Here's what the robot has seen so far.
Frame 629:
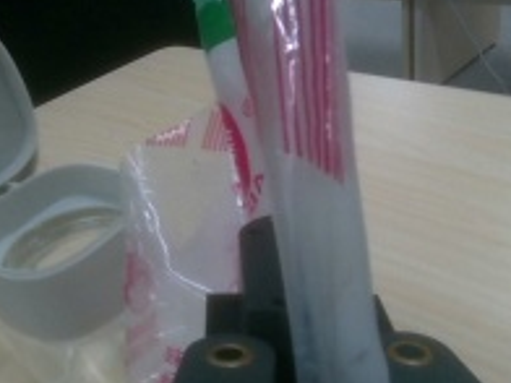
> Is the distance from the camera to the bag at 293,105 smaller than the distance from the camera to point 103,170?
Yep
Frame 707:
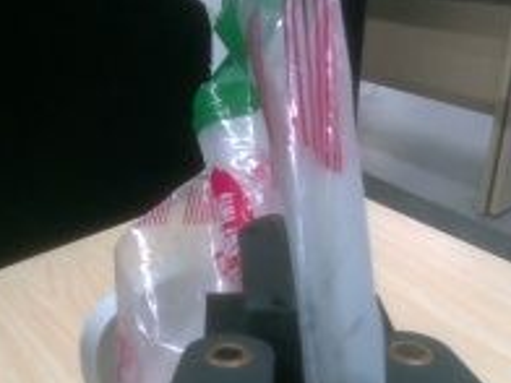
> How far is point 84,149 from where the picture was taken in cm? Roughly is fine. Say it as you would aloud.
Eighty-five centimetres
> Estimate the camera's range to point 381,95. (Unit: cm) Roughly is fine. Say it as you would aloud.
Three hundred seven centimetres
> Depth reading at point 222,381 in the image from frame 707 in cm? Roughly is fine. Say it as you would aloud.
Seven centimetres
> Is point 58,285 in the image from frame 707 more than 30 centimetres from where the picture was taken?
Yep
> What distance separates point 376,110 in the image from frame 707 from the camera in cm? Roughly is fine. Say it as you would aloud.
Two hundred eighty-eight centimetres
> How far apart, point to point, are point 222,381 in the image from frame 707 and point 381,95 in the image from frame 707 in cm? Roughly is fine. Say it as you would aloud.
Three hundred twelve centimetres
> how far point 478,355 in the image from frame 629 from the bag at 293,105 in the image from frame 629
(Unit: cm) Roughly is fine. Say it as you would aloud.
Twenty-four centimetres
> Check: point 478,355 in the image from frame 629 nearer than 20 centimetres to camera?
Nope
